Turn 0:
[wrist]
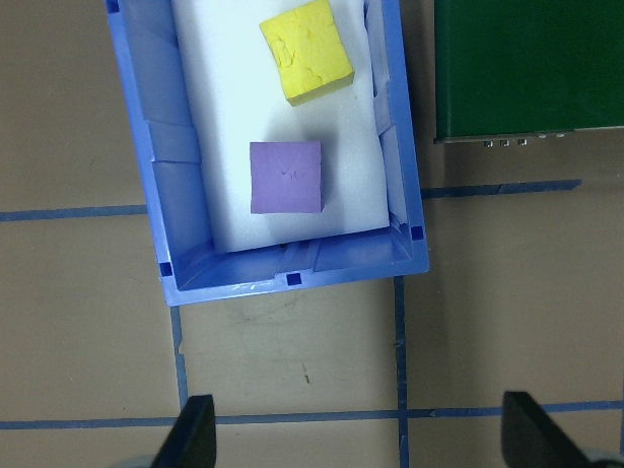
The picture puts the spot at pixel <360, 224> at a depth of 17.6 inches.
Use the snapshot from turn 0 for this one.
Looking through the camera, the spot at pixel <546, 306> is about 19.1 inches away.
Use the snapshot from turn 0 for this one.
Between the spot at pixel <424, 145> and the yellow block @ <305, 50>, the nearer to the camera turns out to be the yellow block @ <305, 50>.
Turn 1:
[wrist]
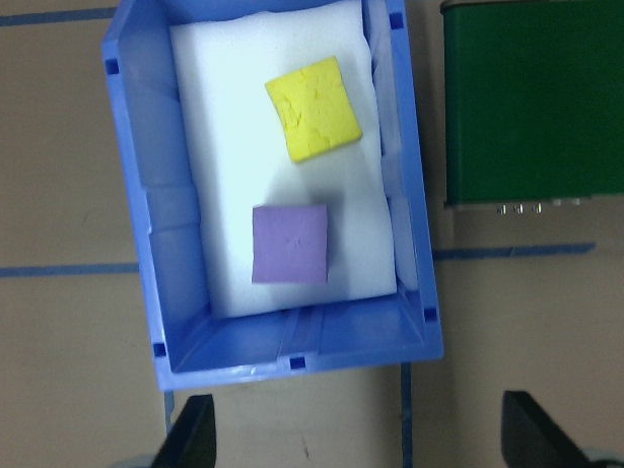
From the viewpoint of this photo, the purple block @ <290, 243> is 14.4 inches away.
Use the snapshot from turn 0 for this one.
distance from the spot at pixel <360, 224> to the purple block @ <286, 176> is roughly 3.9 inches
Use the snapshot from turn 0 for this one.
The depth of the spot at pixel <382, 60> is 14.1 inches.
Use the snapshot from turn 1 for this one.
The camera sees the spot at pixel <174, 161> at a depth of 15.2 inches.
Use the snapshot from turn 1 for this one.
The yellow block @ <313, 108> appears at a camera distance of 14.3 inches.
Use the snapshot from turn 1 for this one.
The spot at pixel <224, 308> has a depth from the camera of 16.9 inches.
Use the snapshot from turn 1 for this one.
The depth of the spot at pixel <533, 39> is 14.1 inches.
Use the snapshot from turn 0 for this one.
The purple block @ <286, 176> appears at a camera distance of 15.2 inches.
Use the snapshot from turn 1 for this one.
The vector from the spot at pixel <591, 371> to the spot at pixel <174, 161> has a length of 17.3 inches.
